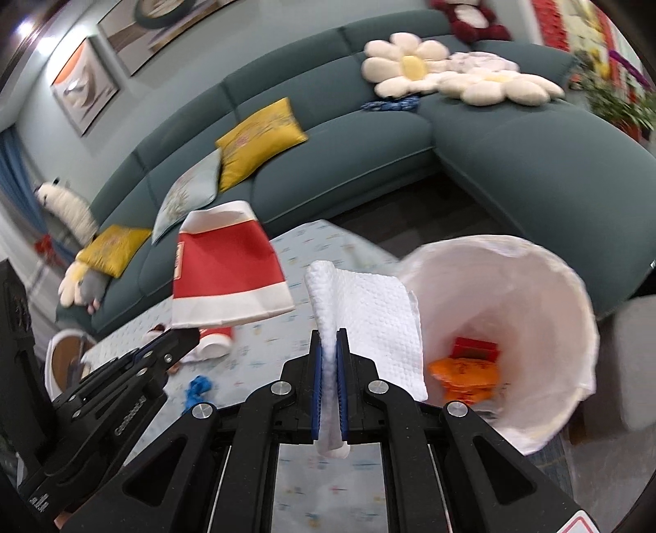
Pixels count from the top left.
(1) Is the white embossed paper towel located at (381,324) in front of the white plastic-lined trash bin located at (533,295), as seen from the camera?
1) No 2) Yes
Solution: 2
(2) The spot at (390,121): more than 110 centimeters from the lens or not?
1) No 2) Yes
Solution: 1
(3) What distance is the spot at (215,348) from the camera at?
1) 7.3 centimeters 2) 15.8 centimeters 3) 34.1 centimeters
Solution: 3
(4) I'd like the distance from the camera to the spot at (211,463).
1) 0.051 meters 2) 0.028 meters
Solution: 1
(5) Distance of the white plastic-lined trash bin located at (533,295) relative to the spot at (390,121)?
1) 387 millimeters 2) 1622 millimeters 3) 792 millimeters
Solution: 3
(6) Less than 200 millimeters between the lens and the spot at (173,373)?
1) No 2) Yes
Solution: 1
